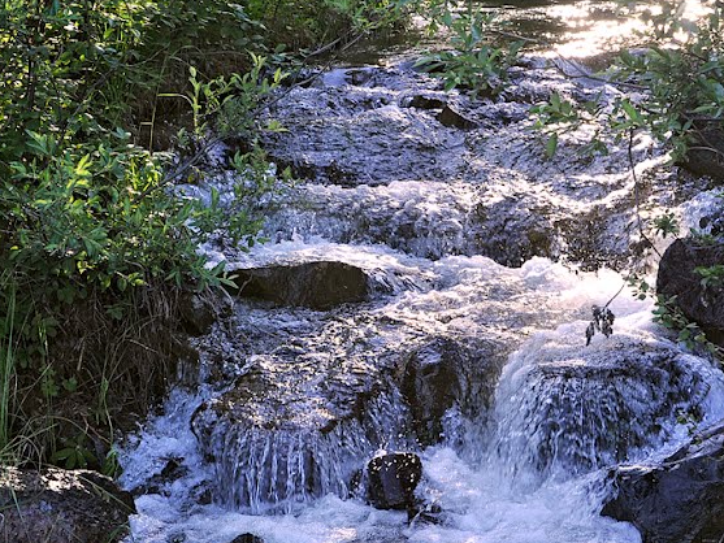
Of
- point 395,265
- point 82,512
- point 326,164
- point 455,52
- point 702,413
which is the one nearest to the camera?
point 455,52

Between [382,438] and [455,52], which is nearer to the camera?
[455,52]

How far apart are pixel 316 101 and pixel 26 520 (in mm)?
6045

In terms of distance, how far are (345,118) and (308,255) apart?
2.58 meters

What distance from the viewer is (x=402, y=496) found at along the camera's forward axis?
6.06m

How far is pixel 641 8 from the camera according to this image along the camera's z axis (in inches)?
194

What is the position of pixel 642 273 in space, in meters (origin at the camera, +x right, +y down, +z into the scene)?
(1.92, 0.01, 7.87)

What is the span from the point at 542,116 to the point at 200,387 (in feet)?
10.2

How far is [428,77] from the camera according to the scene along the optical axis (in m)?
10.9

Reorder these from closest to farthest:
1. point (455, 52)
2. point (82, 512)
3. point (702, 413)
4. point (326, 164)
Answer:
point (455, 52) → point (82, 512) → point (702, 413) → point (326, 164)

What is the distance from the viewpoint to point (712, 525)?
5.38 meters

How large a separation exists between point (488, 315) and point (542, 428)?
3.73ft

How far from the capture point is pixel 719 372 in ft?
21.1

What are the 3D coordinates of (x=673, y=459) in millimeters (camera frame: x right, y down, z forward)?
(1580, 953, 5822)

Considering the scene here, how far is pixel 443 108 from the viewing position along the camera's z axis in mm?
10237

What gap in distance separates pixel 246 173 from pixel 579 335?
2.28 metres

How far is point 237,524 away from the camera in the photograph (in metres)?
5.89

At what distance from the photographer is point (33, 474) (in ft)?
17.8

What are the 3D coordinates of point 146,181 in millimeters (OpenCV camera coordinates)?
(-1078, -454, 5917)

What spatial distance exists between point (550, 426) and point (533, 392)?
24 cm

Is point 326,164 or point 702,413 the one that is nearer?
point 702,413

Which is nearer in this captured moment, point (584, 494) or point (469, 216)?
point (584, 494)

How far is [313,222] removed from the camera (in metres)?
8.57
